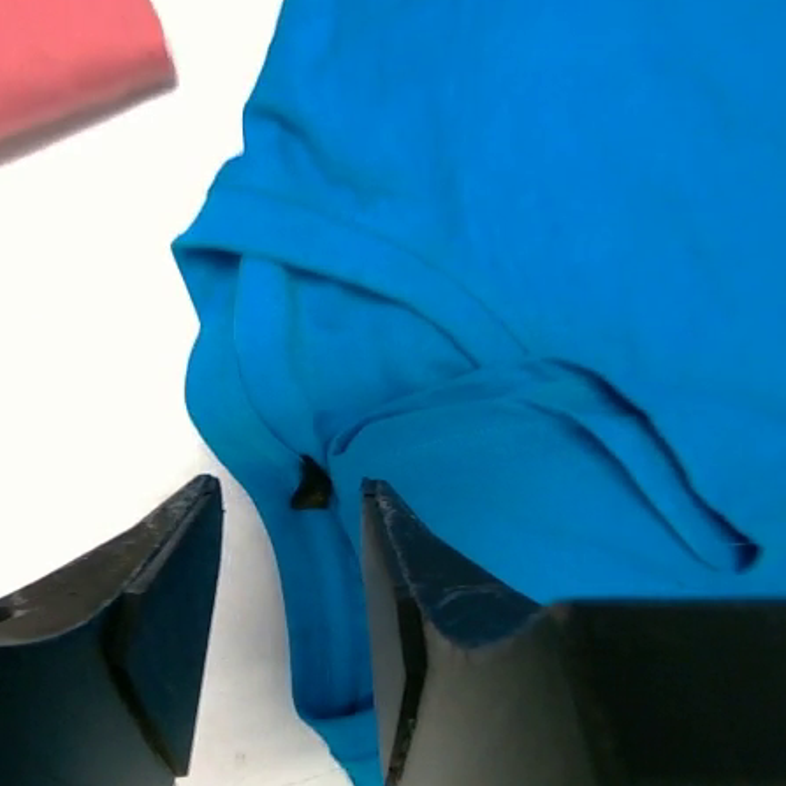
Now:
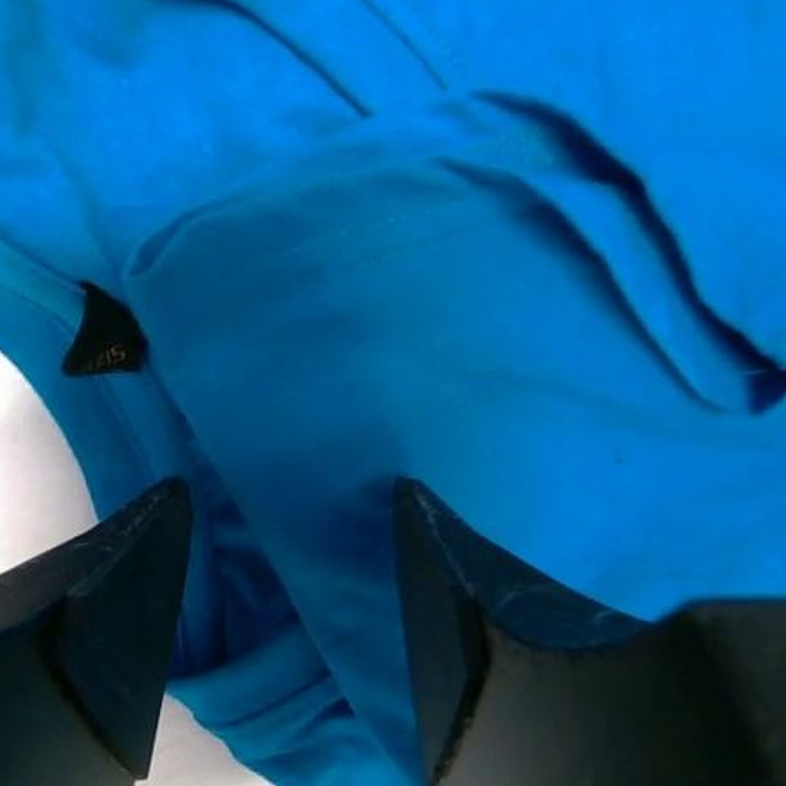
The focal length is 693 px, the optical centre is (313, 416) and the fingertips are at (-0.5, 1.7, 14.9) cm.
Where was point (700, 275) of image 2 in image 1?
[693, 475]
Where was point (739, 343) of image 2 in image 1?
[723, 523]
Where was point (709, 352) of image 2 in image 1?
[704, 528]
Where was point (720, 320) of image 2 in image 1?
[708, 507]
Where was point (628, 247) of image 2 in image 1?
[642, 456]
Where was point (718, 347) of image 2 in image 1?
[710, 524]
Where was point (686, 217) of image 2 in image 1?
[684, 439]
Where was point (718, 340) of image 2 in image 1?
[709, 520]
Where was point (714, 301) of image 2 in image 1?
[704, 493]
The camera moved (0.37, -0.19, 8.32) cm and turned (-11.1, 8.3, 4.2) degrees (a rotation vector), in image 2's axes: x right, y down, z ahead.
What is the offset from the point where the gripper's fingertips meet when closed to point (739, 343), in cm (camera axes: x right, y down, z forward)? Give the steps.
Match in image 1: (723, 523)
Lens distortion: small
Without the rotation = (723, 523) rotated by (11.1, -8.3, -4.2) degrees = (596, 361)
Shift in x = 596 - 739 = -143 px
Pixels from centre = 596 - 313 = 283 px
Depth = (focal length * move right - pixels from centre * move ahead) / shift = (693 * 0.37 - 283 * 8.32) / (-143) = (256.41 - 2354.56) / (-143) = -2098.15 / (-143) = 14.7 cm
Right of the camera = (x - centre x) * depth / focal length = (739 - 313) * 14.7 / 693 = 9.0 cm
Down from the camera = (y - centre y) * depth / focal length = (343 - 416) * 14.7 / 693 = -1.5 cm
From the fingertips = (right, down, depth) - fingertips = (9.0, -1.5, 14.7) - (-0.5, 1.7, 14.9) = (9.5, -3.2, -0.2) cm
Between the fingers? no
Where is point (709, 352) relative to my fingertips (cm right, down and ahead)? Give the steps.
Match in image 1: (704, 528)
Lens distortion: small
Without the rotation = (704, 528) rotated by (11.1, -8.3, -4.2) degrees = (580, 367)
Shift in x = 580 - 709 = -129 px
Pixels from centre = 580 - 313 = 267 px
Depth = (focal length * move right - pixels from centre * move ahead) / shift = (693 * 0.37 - 267 * 8.32) / (-129) = (256.41 - 2221.44) / (-129) = -1965.03 / (-129) = 15.2 cm
Right of the camera = (x - centre x) * depth / focal length = (709 - 313) * 15.2 / 693 = 8.7 cm
Down from the camera = (y - centre y) * depth / focal length = (352 - 416) * 15.2 / 693 = -1.4 cm
From the fingertips = (right, down, depth) - fingertips = (8.7, -1.4, 15.2) - (-0.5, 1.7, 14.9) = (9.2, -3.1, 0.3) cm
Between the fingers? no
